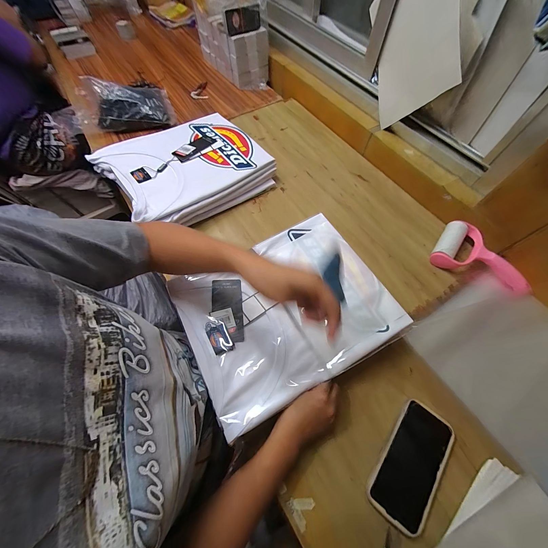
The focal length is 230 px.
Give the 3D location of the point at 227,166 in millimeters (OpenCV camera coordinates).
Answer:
(-112, -258, 563)

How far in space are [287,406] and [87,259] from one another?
0.309 meters

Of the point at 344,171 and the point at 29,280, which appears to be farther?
the point at 344,171

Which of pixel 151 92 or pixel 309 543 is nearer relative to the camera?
pixel 309 543

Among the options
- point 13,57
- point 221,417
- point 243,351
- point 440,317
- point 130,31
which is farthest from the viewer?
point 130,31

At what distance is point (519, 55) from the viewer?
1.257 feet

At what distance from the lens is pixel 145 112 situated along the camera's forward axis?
2.242ft

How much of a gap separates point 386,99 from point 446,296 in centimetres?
49.9

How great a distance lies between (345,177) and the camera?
2.061 feet

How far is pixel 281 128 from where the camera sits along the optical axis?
710 millimetres

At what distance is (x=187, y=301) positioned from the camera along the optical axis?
0.384m

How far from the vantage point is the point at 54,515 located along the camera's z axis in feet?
0.476

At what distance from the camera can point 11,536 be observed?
0.128m

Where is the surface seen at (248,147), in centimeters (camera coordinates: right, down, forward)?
(-6.5, -32.0, 58.9)

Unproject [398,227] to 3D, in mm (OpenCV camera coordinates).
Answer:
(294, -109, 552)

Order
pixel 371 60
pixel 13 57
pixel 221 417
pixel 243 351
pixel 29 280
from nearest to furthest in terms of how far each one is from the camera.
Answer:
pixel 29 280 → pixel 221 417 → pixel 243 351 → pixel 371 60 → pixel 13 57

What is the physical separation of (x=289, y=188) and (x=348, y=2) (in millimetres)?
649

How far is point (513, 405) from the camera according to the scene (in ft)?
1.268

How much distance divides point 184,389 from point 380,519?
0.326m

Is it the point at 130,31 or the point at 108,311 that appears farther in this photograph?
the point at 130,31

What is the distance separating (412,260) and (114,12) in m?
1.644

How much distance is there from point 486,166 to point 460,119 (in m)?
0.115

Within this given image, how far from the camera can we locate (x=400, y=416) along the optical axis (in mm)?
375
